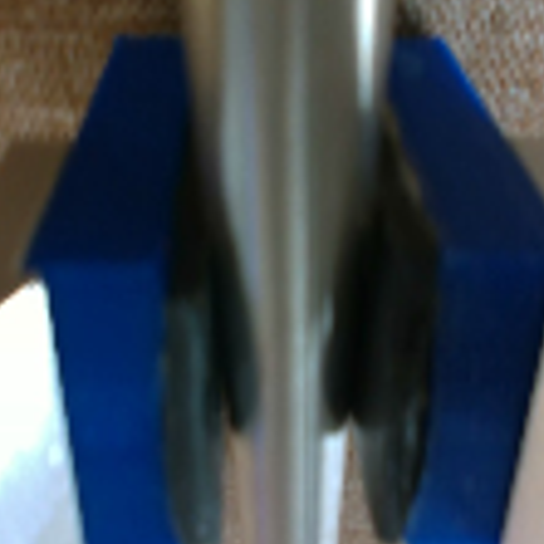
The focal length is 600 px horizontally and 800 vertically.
> Let me know the depth of the spot at 482,2. [m] Just the number.
0.086
> distance camera the spot at 61,22
[m] Just the number.
0.085
> The spot at 497,31 — depth (m)? Just the number.
0.088
> Range to the spot at 487,36 (m)? Just the number.
0.088
> Give the depth of the spot at 124,26 relative to the camera. [m] Just the number.
0.085
